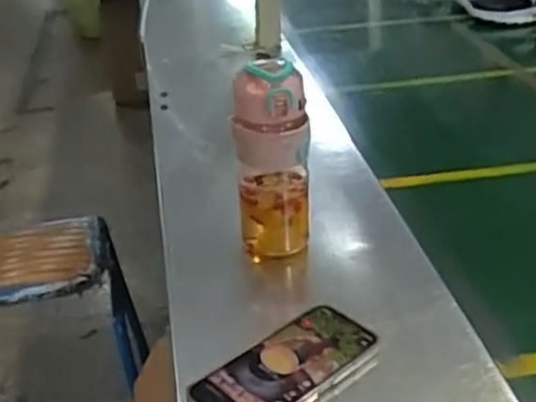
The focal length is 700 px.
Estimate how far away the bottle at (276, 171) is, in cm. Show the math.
Edge pixels: (264, 58), (283, 258)
Actual size ~ 20.6 cm
Size in the image = sqrt((283 - 264)**2 + (258 - 58)**2) = 201 px
Depth = focal length * actual size / size in the image = 700 * 20.6 / 201 = 71.7 cm
